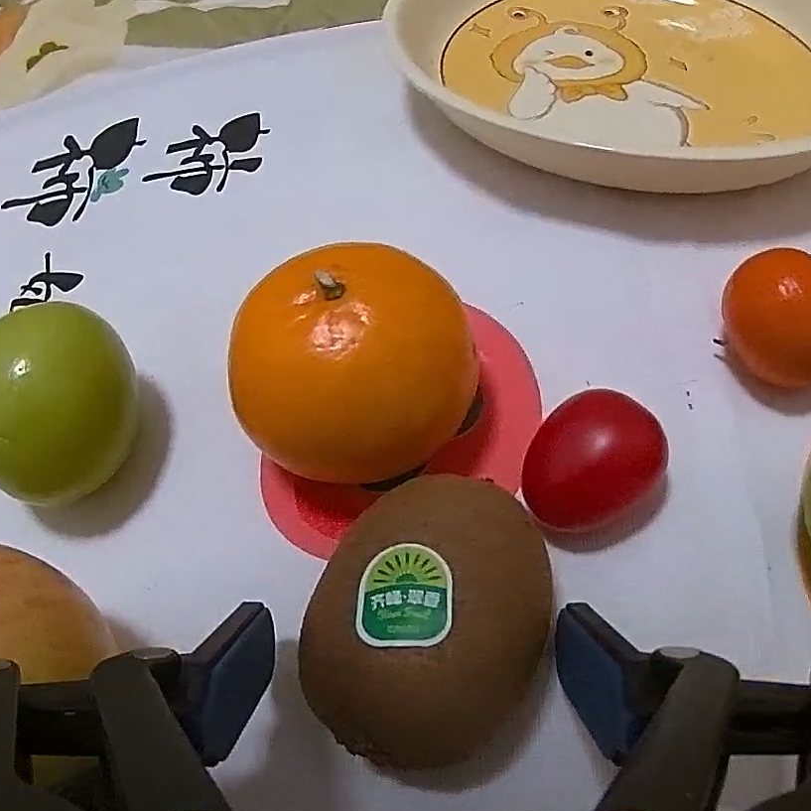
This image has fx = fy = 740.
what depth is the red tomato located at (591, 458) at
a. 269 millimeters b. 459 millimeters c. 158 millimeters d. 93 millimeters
c
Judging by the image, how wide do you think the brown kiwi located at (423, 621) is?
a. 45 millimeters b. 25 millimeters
a
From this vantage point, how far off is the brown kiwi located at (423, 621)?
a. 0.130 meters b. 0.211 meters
a
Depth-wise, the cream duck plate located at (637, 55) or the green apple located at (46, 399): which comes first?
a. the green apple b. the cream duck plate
a
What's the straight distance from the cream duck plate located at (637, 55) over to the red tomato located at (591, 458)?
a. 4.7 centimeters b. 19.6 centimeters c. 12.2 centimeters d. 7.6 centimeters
b
